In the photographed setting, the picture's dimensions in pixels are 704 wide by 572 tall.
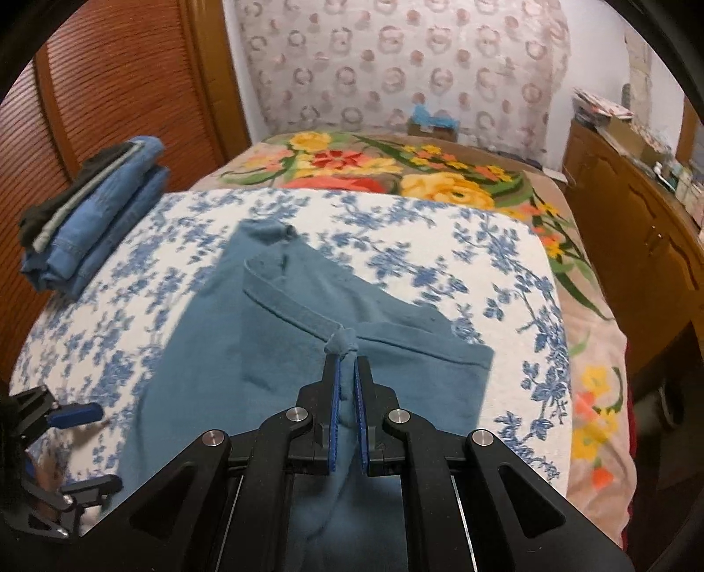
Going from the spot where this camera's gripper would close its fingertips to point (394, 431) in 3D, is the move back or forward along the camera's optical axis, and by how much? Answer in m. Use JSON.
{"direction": "back", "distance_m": 0.060}

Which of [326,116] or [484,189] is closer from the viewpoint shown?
[484,189]

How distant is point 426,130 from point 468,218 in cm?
154.9

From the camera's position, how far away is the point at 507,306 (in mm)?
182

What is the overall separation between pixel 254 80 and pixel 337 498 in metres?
2.391

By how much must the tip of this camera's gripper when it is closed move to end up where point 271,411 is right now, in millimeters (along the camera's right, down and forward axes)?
(-40, 26, 0)

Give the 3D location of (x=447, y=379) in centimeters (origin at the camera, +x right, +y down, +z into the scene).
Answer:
(6.0, 5.1, 14.5)

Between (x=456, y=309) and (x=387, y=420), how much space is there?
0.135m

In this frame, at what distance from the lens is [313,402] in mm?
86

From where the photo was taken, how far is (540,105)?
3.542 feet

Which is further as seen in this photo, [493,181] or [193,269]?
[493,181]

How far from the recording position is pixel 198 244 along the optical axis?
0.268 m

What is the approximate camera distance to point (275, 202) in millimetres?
300

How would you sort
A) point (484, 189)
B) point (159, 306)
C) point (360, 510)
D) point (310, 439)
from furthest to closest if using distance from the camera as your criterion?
point (484, 189), point (159, 306), point (360, 510), point (310, 439)

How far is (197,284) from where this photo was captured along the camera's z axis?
0.228m

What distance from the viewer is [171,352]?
0.514 feet

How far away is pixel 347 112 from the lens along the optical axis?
1659mm

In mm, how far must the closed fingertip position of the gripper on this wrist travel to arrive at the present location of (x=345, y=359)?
4

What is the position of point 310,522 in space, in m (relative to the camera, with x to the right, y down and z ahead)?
(-0.016, 0.110, 0.093)

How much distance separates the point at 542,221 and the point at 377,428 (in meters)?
0.886

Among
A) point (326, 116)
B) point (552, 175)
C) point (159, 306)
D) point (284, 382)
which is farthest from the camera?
point (326, 116)

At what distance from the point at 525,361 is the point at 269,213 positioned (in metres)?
0.281

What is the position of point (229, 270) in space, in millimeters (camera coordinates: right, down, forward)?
(-88, -16, 194)

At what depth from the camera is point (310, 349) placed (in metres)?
0.144

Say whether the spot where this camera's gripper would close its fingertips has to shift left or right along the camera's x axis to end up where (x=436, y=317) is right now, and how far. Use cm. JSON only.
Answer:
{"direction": "right", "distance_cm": 6.0}

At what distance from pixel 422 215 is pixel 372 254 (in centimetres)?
7.7

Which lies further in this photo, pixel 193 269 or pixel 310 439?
pixel 193 269
